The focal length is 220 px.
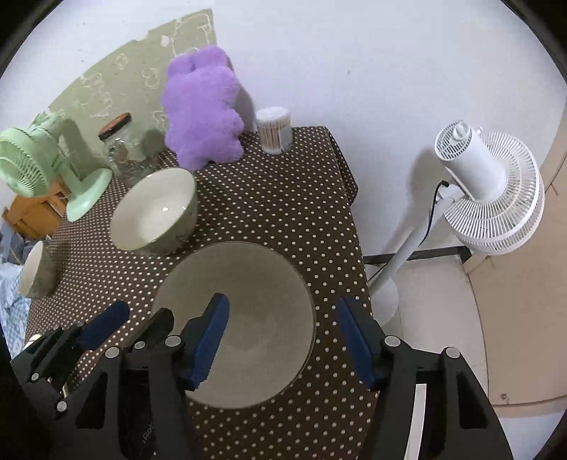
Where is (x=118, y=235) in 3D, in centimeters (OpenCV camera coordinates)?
(-19.4, -0.8, 20.5)

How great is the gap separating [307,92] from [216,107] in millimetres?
176

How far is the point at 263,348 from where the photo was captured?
136 millimetres

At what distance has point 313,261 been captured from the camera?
0.234 m

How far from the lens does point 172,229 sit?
193 millimetres

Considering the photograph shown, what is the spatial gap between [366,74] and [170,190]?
387 mm

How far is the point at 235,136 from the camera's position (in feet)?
1.016

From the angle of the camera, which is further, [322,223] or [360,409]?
[322,223]

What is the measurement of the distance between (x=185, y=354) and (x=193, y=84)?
34.6cm

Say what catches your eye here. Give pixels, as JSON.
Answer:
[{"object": "white floor fan", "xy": [489, 191]}, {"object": "large pale bowl", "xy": [245, 301]}]

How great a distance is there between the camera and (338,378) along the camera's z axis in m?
0.167

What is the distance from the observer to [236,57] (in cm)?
26.9

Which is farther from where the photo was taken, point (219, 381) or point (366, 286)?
point (366, 286)

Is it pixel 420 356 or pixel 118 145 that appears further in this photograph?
pixel 118 145

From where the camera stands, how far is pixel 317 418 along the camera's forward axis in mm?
147

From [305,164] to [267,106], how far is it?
0.158m

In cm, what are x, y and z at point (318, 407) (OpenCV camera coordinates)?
(3.3, 14.9, 15.3)

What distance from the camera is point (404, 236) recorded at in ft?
2.492
